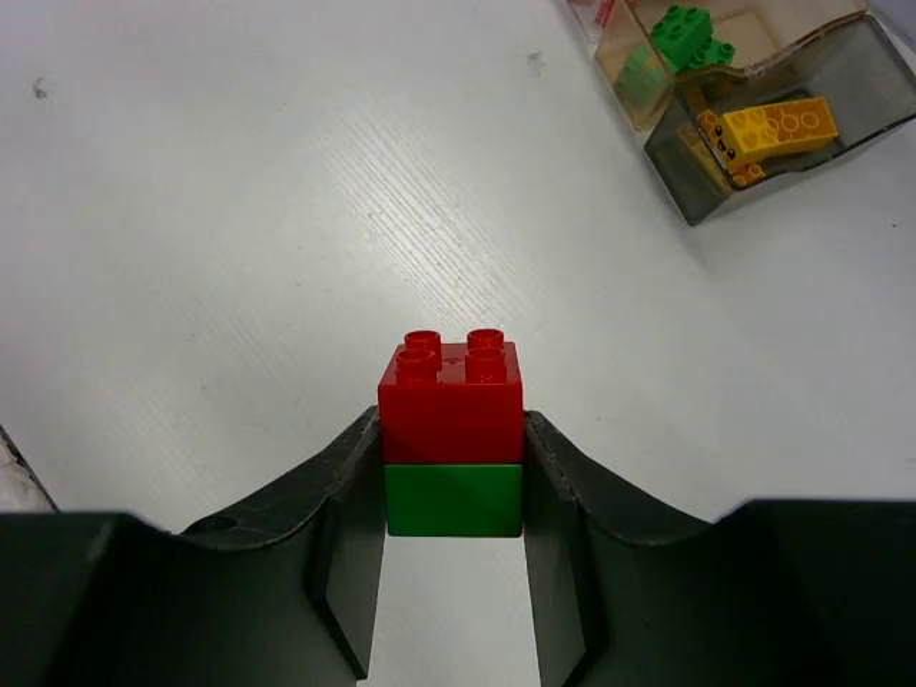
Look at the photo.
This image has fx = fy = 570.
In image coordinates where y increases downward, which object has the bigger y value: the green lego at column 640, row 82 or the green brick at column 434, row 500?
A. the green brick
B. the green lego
A
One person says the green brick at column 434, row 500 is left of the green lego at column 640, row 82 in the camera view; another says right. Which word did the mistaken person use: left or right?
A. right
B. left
A
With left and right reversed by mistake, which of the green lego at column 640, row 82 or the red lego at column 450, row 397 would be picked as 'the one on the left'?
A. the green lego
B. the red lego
A
